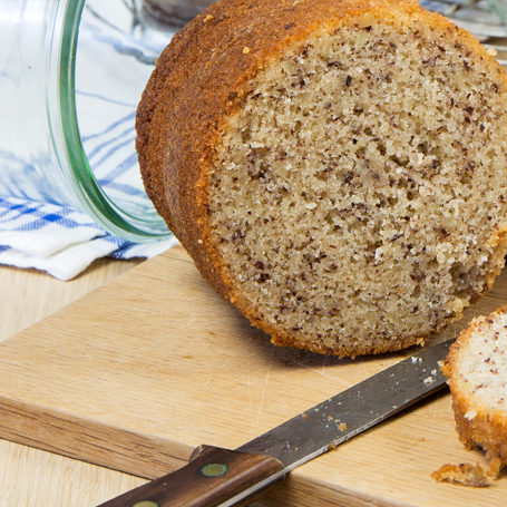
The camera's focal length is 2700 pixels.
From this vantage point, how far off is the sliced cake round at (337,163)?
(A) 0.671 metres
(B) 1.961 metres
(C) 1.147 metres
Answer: A
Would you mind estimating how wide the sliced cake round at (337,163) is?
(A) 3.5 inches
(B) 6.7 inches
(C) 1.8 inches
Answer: A
